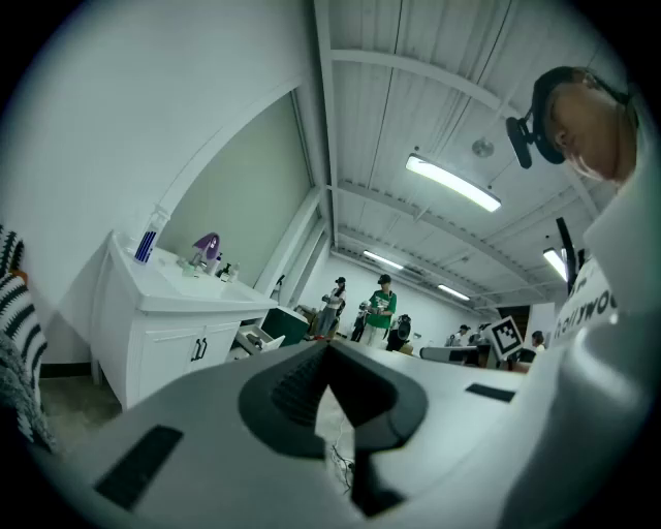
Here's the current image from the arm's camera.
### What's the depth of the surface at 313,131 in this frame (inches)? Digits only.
56.7

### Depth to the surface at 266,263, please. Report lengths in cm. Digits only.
210.2

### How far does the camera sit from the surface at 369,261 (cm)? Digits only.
440.8

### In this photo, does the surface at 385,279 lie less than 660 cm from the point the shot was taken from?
Yes

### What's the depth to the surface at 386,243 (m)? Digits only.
3.762

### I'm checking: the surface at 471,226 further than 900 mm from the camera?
Yes

